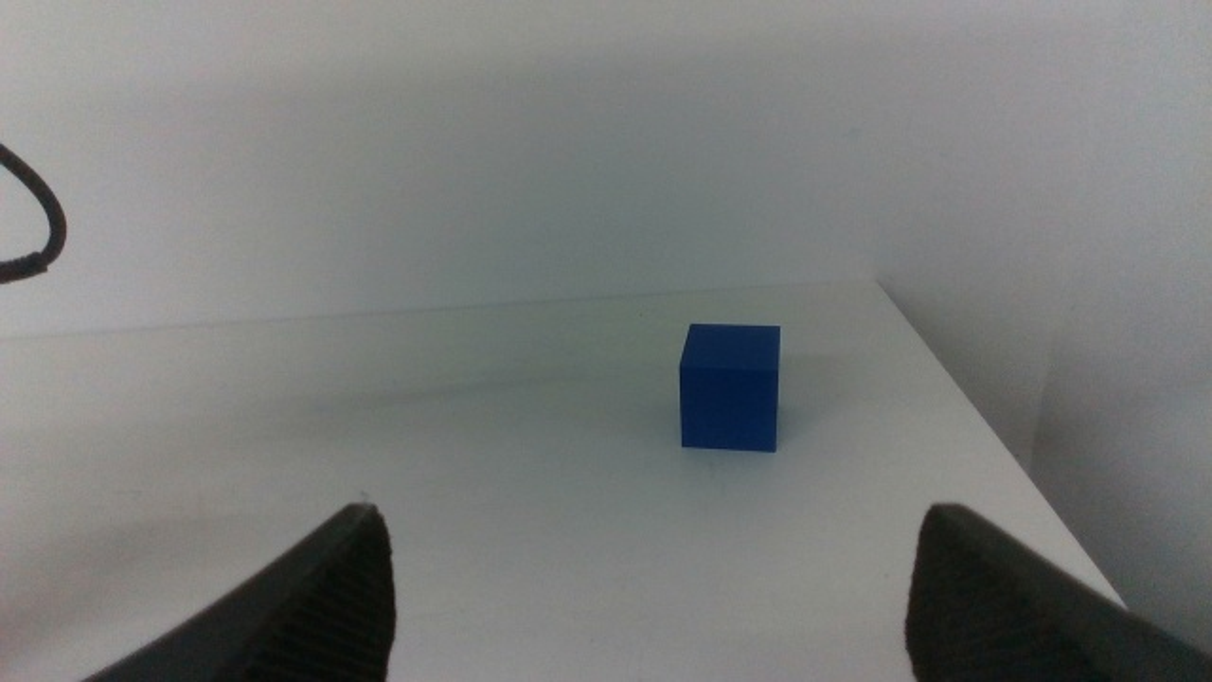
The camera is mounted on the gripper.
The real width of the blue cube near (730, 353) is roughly 50 mm.
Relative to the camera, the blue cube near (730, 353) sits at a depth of 451 mm.
